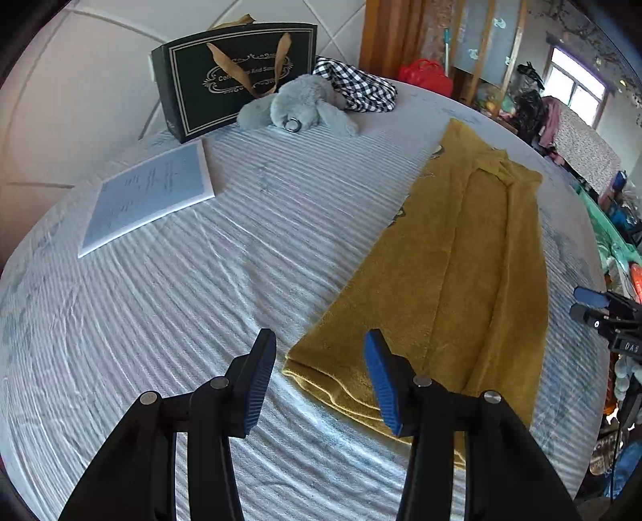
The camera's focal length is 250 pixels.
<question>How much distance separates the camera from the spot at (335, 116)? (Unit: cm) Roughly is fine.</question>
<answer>31 cm</answer>
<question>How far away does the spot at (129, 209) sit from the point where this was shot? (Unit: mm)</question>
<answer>227 mm</answer>
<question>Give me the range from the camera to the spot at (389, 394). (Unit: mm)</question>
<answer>77 mm</answer>
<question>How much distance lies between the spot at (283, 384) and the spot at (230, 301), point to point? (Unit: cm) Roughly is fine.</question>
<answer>7 cm</answer>
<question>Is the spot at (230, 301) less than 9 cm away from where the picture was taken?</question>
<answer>No</answer>
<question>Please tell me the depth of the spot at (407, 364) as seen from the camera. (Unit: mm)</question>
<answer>88 mm</answer>
